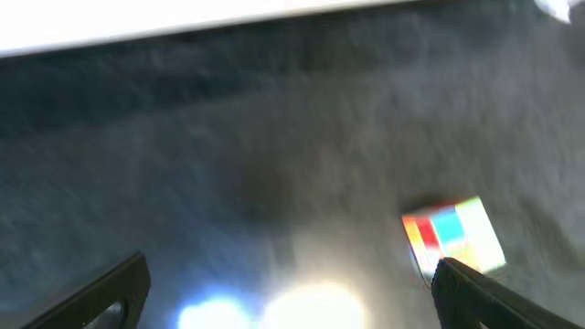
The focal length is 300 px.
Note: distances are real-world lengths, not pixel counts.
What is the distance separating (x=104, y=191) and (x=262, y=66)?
19.1 cm

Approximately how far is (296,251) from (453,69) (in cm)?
25.5

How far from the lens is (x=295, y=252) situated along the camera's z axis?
274 millimetres

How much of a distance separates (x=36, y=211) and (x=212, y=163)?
0.158 metres

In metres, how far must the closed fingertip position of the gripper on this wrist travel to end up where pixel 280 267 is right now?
0.182

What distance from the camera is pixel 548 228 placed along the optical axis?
29.8 centimetres

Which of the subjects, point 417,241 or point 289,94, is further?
point 289,94

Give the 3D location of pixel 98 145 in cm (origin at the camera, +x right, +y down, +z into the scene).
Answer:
(-17.9, -2.0, 27.6)

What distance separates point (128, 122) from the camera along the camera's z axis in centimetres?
28.2

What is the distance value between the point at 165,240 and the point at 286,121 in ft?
0.517

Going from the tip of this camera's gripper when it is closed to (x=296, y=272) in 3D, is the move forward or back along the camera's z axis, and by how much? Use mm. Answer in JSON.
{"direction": "forward", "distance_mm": 172}

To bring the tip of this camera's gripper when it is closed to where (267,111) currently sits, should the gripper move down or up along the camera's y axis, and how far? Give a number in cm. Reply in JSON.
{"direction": "up", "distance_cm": 8.5}

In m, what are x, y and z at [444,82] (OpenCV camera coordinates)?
(0.165, -0.091, 0.319)

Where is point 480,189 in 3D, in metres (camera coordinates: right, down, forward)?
(0.191, 0.022, 0.300)

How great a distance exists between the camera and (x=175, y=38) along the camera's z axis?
30.2 centimetres

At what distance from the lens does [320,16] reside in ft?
1.050

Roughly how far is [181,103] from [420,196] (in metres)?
0.250

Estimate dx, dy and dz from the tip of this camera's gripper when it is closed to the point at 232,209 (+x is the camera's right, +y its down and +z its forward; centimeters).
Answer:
(-5.4, 0.9, 17.7)

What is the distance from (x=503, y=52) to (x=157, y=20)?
1.162ft

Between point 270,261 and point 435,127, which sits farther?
point 435,127

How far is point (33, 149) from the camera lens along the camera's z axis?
0.271m

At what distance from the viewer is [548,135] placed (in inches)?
12.49

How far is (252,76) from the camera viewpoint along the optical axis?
302mm

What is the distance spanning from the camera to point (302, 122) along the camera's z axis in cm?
29.8
